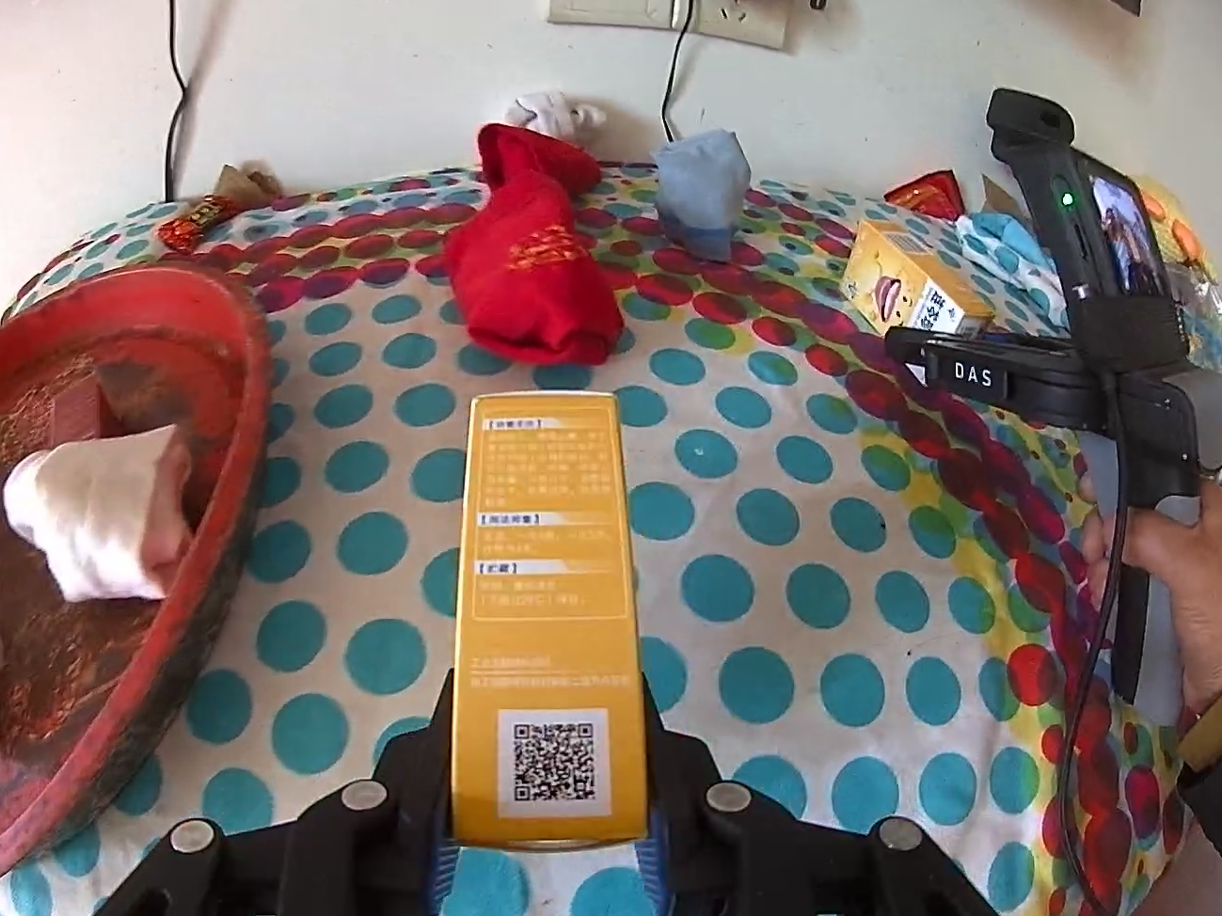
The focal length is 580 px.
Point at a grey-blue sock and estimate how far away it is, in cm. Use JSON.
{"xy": [698, 182], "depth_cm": 25.8}
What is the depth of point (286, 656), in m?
0.164
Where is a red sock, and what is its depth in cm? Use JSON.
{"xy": [543, 277], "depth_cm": 20.0}
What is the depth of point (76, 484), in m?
0.139
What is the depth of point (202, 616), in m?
0.148
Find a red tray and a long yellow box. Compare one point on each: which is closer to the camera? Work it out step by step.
Red tray: at (252, 407), depth ~ 16.9 cm
Long yellow box: at (547, 595), depth ~ 9.3 cm
Depths: 9.3 < 16.9
Closer: long yellow box
